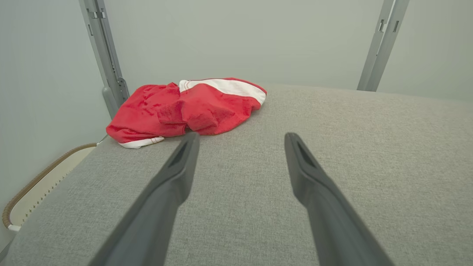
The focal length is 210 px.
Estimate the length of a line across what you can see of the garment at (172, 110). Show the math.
Actual size: about 27.5 cm
Endpoints: (111, 122), (266, 94)
Size in pixels = sqrt((266 - 111)^2 + (122 - 94)^2) = 158 px
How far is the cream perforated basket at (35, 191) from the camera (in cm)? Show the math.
Actual size: about 26.1 cm
Endpoints: (5, 225), (77, 147)
Size in pixels = sqrt((77 - 5)^2 + (225 - 147)^2) = 106 px
Depth = focal length * actual size / size in pixels = 210 * 26.1 / 106 = 51.7 cm
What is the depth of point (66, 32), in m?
0.61
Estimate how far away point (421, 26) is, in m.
0.66
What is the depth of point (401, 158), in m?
0.28
